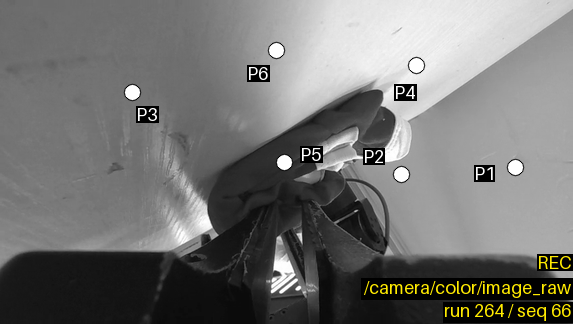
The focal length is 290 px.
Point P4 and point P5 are 103 millimeters apart.
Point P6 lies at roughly 71 millimeters from the camera.
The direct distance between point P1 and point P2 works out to 231 millimeters.
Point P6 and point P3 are 34 millimeters apart.
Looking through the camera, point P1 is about 536 millimeters away.
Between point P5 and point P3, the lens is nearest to point P3.
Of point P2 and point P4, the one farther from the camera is point P2.
